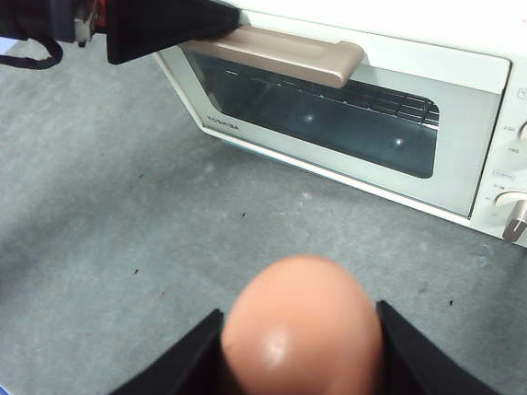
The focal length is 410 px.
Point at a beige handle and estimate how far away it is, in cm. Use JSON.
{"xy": [324, 63], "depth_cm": 24.1}
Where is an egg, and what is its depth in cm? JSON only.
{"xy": [302, 336], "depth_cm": 8.8}
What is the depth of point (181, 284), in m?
0.409
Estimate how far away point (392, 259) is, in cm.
37.5
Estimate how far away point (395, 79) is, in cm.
25.4
